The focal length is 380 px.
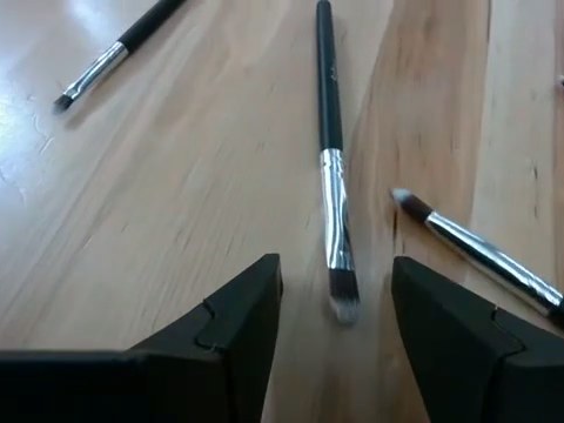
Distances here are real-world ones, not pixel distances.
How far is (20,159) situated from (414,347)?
0.478 feet

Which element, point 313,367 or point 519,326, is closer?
point 519,326

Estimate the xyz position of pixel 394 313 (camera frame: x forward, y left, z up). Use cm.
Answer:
(10.6, -3.2, -2.9)

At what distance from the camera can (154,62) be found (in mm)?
160

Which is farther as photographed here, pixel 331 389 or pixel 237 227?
pixel 237 227

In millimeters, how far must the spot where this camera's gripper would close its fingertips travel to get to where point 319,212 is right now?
25

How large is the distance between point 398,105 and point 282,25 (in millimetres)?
65

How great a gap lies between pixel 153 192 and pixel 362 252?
0.238 feet

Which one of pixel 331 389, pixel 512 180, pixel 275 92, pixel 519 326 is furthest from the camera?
pixel 275 92

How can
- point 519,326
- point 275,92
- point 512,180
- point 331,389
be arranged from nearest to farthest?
1. point 519,326
2. point 331,389
3. point 512,180
4. point 275,92

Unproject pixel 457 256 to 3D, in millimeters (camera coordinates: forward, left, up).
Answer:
(112, -53, -14)

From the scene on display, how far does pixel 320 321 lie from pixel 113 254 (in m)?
0.068

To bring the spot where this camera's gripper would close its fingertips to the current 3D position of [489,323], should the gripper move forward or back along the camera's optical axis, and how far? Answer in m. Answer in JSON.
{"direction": "back", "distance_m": 0.044}

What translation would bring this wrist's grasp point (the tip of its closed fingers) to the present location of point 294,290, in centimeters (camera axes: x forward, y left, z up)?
(0.3, 1.2, -0.3)

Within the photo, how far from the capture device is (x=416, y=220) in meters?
0.116

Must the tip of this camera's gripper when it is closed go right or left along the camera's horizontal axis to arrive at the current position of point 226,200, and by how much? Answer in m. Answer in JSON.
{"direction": "left", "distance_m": 0.034}

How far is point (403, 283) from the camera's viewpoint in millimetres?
92

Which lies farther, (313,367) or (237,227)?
(237,227)

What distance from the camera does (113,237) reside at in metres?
0.125

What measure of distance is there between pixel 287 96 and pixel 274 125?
0.047 ft

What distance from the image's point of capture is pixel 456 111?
0.136 meters

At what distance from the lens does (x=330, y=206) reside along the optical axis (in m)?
0.118

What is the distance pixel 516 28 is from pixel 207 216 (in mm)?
147

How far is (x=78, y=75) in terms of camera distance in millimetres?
160

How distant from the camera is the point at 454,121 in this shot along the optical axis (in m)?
0.134

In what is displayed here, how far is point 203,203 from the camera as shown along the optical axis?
12.8cm

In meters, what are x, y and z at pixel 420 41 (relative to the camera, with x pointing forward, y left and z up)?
(0.154, -0.057, 0.070)
